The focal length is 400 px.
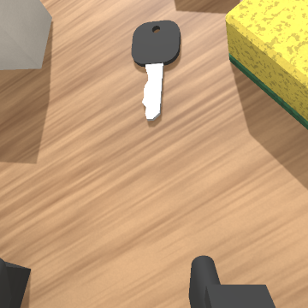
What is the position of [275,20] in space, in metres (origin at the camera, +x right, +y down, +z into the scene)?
(0.043, -0.048, 0.149)

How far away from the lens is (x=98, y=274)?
0.548 ft

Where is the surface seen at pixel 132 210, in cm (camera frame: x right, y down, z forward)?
(-0.9, 2.5, 17.2)

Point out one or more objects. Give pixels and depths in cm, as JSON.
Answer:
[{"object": "key", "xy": [155, 58], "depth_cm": 19.0}]

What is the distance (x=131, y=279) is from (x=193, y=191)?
44 millimetres

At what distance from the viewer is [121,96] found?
19.1 cm

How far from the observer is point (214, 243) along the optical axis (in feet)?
0.53

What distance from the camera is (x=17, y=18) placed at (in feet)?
0.60

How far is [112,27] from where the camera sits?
8.08 inches

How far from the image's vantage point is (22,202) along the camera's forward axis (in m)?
0.19

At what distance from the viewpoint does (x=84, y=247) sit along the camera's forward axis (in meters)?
0.17

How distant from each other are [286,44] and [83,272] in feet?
0.39

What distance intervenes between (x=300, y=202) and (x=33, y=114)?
5.12 inches

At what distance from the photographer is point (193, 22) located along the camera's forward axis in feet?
0.64
